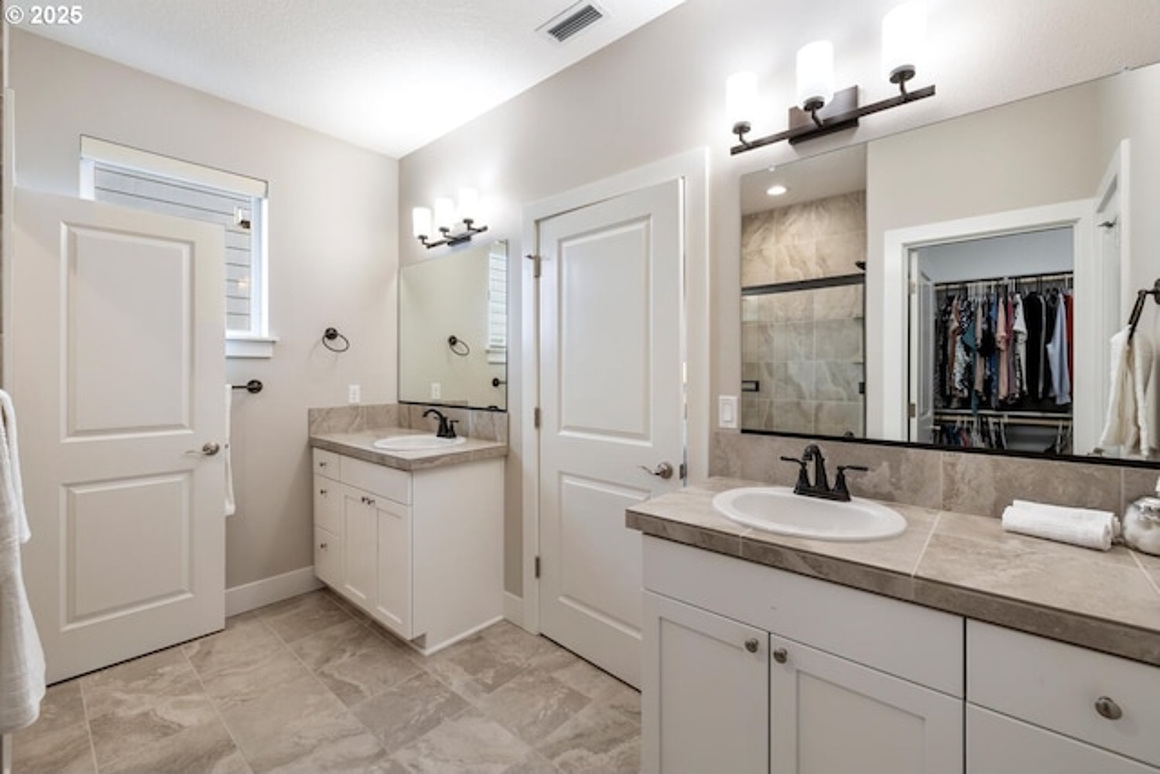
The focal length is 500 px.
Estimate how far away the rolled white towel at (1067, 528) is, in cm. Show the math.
Opposite edges: (1002, 513), (1118, 534)
Real size ≈ 26.9 cm
Size in the image = √((1118 − 1002)² + (534 − 513)²) = 118 px
Depth = focal length × real size / size in the image = 500 × 26.9 / 118 = 114.0 cm
